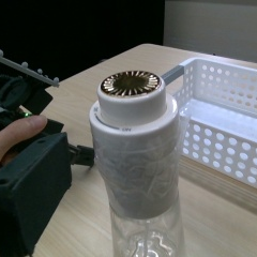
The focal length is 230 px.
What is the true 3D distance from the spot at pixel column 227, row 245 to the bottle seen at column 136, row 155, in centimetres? 17.3
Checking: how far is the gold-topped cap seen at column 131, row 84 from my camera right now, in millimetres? 107
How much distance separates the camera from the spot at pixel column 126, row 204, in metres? 0.126
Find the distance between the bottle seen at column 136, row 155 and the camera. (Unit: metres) 0.105
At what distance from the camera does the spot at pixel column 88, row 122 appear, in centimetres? 40.7
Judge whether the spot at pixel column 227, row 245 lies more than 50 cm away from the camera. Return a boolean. False
